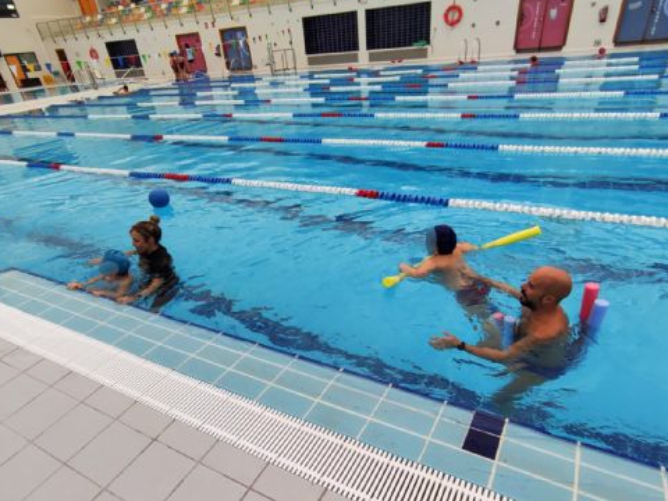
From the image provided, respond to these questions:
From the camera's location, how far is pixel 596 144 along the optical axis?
19.5 feet

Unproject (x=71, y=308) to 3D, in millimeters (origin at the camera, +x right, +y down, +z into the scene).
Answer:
(-1806, 396, 2873)

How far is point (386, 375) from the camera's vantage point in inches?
104

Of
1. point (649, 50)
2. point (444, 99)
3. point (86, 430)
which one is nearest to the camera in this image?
point (86, 430)

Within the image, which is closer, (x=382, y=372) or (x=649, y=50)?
(x=382, y=372)

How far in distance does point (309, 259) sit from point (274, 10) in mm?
16755

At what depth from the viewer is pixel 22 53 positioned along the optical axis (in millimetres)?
21779

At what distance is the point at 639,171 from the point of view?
4.95 metres

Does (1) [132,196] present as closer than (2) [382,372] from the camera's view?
No

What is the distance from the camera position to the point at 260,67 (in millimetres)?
18825

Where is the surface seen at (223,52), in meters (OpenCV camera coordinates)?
(-5.11, -9.14, 19.20)

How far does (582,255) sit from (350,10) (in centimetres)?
1556

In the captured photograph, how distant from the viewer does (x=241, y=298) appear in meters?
3.44

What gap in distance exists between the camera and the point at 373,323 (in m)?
3.13

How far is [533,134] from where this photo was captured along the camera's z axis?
657cm

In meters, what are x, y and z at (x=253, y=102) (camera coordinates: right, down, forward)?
(-2.17, -4.01, 11.32)

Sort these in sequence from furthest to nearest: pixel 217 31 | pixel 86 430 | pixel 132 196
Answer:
pixel 217 31, pixel 132 196, pixel 86 430

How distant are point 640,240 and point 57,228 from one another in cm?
597

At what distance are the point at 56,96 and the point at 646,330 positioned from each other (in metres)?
19.8

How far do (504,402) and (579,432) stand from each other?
364mm

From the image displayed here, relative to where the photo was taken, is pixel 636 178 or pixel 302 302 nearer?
pixel 302 302

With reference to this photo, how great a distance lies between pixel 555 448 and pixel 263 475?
3.77 ft

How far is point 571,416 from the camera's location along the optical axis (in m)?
2.28
